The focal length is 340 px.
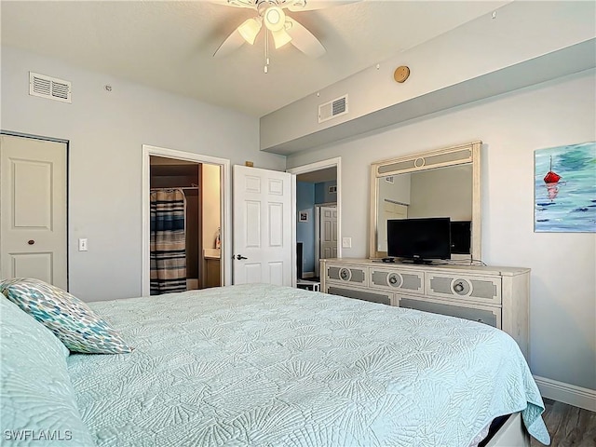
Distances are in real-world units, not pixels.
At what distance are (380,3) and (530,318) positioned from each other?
248 centimetres

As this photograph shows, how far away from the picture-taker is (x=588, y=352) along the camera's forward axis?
2334mm

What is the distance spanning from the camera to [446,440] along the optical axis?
969 mm

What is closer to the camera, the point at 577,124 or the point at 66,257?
the point at 577,124

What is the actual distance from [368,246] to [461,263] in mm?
1038

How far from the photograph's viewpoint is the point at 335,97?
11.4 feet

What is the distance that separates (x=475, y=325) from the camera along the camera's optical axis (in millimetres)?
1468

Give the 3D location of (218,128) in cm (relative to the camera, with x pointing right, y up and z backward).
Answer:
(-95, 112, -407)

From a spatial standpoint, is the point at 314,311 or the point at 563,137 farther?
the point at 563,137

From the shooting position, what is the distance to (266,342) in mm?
1281

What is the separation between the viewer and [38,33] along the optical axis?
2568mm

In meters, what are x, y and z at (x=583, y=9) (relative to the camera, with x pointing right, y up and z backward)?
(1.67, 1.25, -2.00)

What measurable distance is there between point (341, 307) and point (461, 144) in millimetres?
1987

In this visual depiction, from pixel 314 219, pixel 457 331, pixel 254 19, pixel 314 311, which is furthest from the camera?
pixel 314 219

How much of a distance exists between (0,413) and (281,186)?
4100 millimetres

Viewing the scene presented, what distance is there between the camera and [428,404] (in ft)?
3.09

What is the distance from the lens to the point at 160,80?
335cm

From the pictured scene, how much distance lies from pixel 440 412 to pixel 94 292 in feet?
10.3

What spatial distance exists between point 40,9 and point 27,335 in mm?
2554

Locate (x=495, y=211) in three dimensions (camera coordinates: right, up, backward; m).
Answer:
(1.60, 0.09, -2.77)

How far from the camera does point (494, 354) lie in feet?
4.16

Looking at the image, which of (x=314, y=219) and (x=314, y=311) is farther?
(x=314, y=219)

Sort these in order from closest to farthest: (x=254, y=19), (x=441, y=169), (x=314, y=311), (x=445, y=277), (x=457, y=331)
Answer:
(x=457, y=331), (x=314, y=311), (x=254, y=19), (x=445, y=277), (x=441, y=169)
